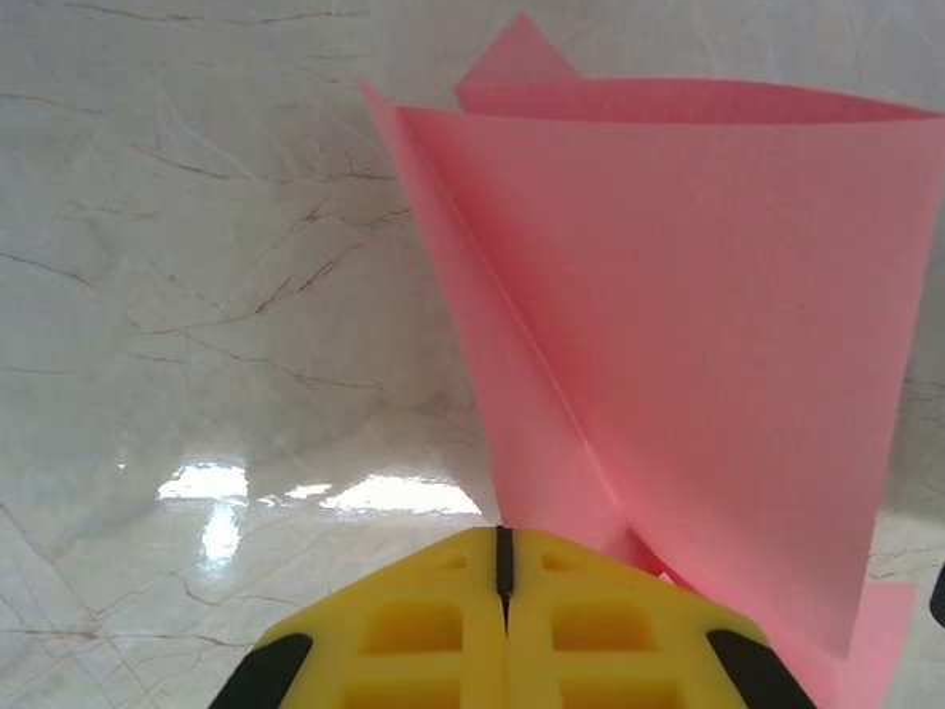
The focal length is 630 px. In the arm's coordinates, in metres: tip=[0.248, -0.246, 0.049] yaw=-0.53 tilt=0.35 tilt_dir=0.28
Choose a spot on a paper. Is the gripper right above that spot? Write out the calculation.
Paper: pixel (682, 262)
Spot straight below the gripper: (464, 472)
Offset right in the image ≈ 0.042 m
Offset up in the image ≈ 0.041 m
Image right, in the arm's axes = (cos(yaw), sin(yaw)) = (cos(-0.53), sin(-0.53)) = (0.863, -0.506)
Image up, in the arm's axes = (-sin(yaw), cos(yaw)) = (0.506, 0.863)
Move = offset right · image right + offset up · image up = 0.042 · (0.863, -0.506) + 0.041 · (0.506, 0.863) = (0.057, 0.014) m
Target = tip + move = (0.248, -0.246) + (0.057, 0.014) = (0.305, -0.232) m
Distance to move = √(0.057² + 0.014²) = 0.059 m
Lined up (within 0.02 m)? 0.059 ≥ 0.02, so no
